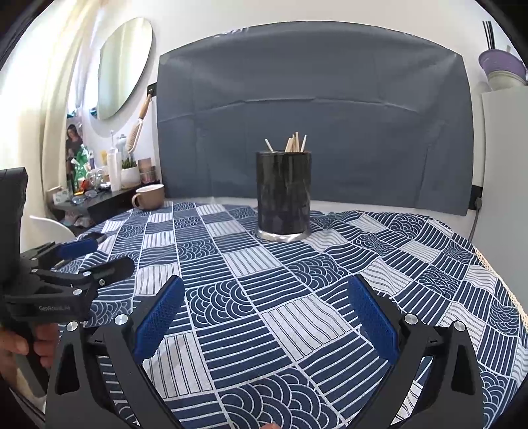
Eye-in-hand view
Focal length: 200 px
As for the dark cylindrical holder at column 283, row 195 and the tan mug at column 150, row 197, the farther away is the tan mug.
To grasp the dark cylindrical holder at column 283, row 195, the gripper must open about 0.099 meters.
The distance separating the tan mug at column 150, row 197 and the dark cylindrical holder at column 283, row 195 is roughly 0.445 meters.
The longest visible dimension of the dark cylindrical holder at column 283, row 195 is 0.163 meters.
